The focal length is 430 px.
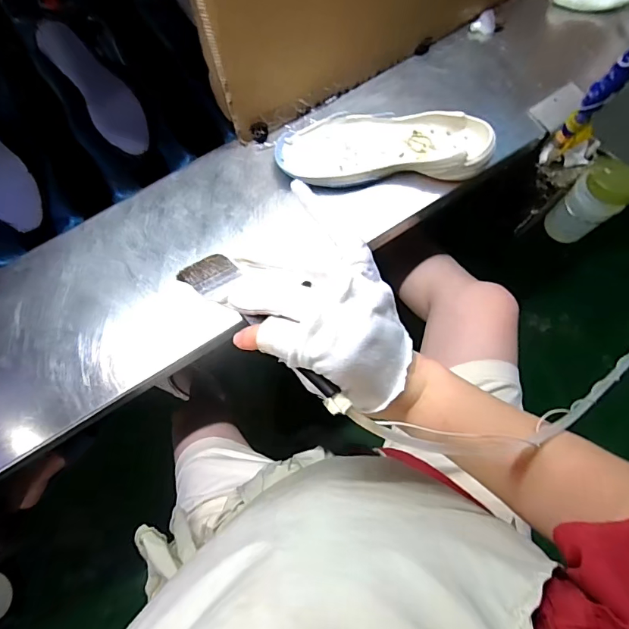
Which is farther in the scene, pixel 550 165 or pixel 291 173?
pixel 550 165

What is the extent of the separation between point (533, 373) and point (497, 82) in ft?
3.324

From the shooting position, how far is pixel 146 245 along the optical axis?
56.6 centimetres

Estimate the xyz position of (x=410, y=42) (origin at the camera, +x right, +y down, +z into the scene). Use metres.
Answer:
(0.144, -0.409, 0.638)

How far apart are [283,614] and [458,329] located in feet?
1.566

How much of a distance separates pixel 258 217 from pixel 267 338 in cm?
35.3

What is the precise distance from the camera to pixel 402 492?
0.944ft

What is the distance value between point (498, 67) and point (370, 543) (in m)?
0.713

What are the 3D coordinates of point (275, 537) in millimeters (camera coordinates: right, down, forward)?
(-21, 120, 234)

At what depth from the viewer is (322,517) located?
0.244m

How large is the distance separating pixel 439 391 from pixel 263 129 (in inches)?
18.48

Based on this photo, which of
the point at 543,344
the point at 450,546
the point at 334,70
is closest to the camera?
the point at 450,546

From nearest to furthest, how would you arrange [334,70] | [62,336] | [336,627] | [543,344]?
1. [336,627]
2. [62,336]
3. [334,70]
4. [543,344]

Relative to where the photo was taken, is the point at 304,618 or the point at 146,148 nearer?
the point at 304,618

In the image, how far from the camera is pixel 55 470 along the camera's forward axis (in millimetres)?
1076

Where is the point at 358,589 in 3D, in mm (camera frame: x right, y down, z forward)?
(18, 113, 181)

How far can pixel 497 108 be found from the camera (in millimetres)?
639

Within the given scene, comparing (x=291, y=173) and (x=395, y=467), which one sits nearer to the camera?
(x=395, y=467)

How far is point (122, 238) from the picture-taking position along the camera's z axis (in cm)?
56.6

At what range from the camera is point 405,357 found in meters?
0.289

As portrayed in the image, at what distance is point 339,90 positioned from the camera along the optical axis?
0.625m

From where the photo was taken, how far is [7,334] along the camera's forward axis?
53.4cm

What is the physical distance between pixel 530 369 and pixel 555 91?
98.1 cm
